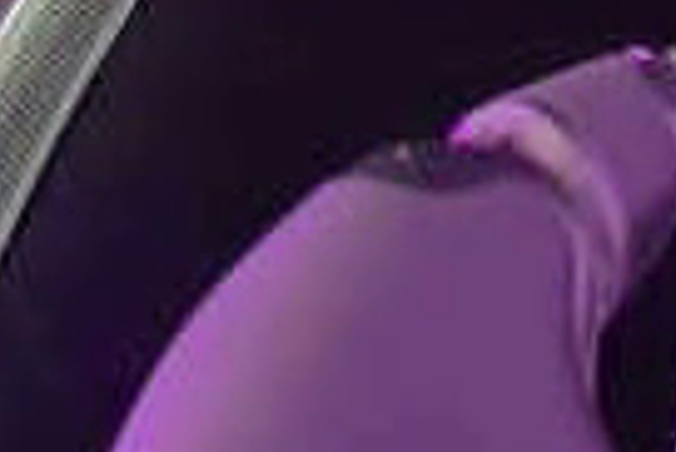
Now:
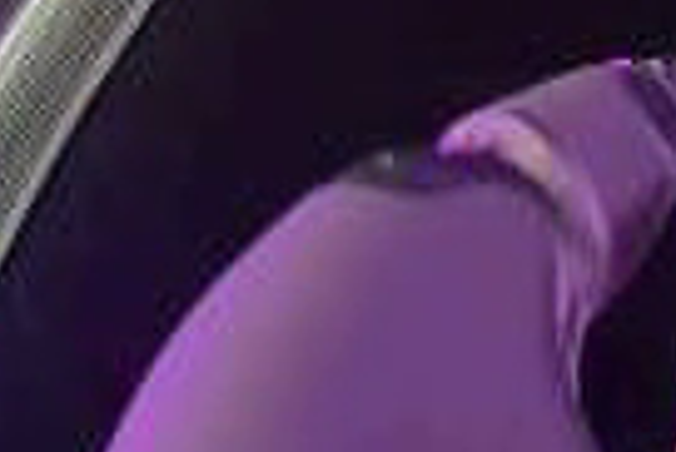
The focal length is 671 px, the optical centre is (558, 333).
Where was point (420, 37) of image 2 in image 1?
[409, 12]
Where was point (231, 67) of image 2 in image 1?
[220, 54]
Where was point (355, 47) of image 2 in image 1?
[344, 26]
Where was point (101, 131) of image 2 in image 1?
[93, 127]
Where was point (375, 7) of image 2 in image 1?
out of view
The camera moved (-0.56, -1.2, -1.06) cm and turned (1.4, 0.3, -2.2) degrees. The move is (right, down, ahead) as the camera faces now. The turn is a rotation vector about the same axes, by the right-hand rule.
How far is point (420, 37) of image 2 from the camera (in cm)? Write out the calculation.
In image 1: (409, 12)
Lens distortion: too large to triangulate
Depth ≈ 103.7 cm
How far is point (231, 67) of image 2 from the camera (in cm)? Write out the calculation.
In image 1: (220, 54)
Lens distortion: too large to triangulate
Depth ≈ 112.6 cm
